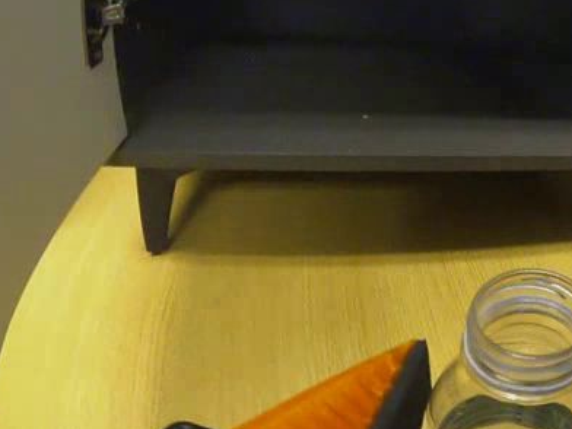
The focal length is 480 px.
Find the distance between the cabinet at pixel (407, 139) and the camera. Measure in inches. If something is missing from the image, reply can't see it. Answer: 12.2
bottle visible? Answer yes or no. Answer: Yes.
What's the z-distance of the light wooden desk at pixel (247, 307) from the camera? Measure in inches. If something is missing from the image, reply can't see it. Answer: 14.0
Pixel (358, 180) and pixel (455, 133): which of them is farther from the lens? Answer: pixel (358, 180)
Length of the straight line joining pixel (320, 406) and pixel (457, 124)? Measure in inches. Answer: 10.7
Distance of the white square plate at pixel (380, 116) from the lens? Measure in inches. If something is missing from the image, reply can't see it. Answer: can't see it
